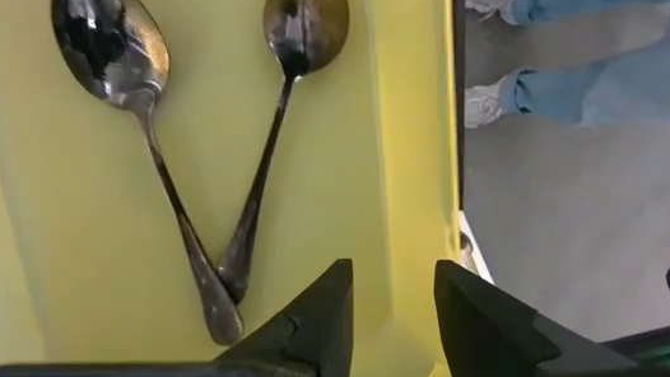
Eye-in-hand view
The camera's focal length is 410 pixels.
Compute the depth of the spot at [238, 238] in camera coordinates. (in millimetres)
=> Close to 208 millimetres.
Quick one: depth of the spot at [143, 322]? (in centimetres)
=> Approximately 20.5 centimetres.
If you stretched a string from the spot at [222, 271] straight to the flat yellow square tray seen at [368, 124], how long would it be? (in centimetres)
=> 10.6 centimetres or so.
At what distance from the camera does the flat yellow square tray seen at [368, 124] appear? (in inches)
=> Somewhere near 8.6 inches.
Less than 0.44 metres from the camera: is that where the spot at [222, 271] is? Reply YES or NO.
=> YES
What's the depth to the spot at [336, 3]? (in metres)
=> 0.197 metres, roughly.
